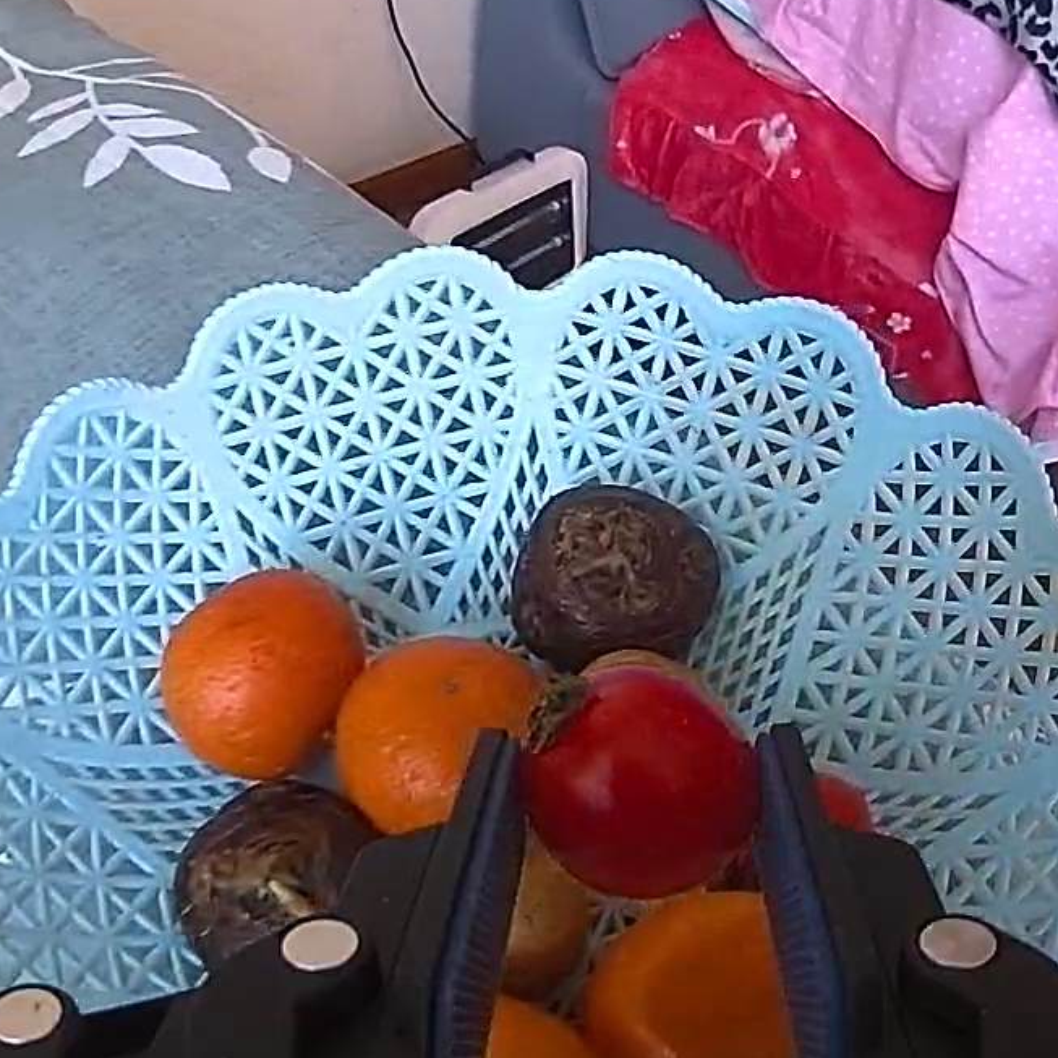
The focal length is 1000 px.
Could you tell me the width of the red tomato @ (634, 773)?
The real-world width of the red tomato @ (634, 773) is close to 2.7 centimetres.
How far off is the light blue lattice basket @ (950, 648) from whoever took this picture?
The light blue lattice basket @ (950, 648) is at a depth of 18.1 centimetres.
